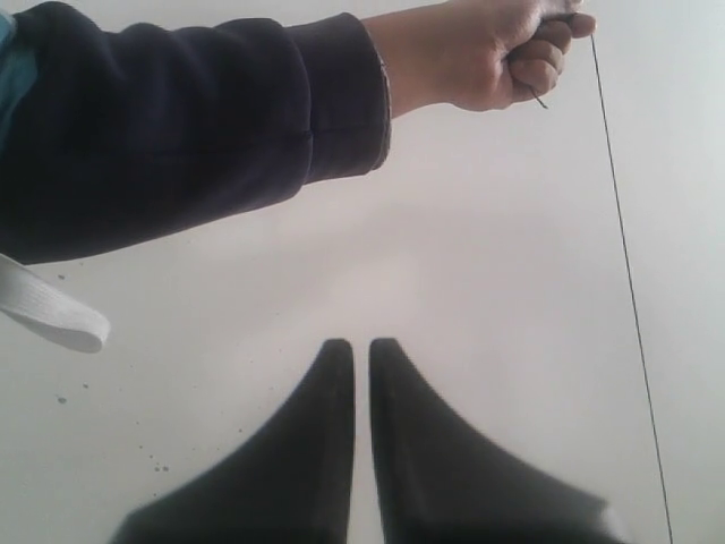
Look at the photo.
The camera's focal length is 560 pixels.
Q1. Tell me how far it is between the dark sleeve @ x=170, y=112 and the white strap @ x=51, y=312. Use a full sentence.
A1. The white strap @ x=51, y=312 lies at a distance from the dark sleeve @ x=170, y=112 of about 7.3 centimetres.

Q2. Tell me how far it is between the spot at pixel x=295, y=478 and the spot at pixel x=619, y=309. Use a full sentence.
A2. The spot at pixel x=619, y=309 lies at a distance from the spot at pixel x=295, y=478 of about 69.3 centimetres.

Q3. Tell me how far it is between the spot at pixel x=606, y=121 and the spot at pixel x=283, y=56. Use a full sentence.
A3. The spot at pixel x=283, y=56 lies at a distance from the spot at pixel x=606, y=121 of about 58.7 centimetres.

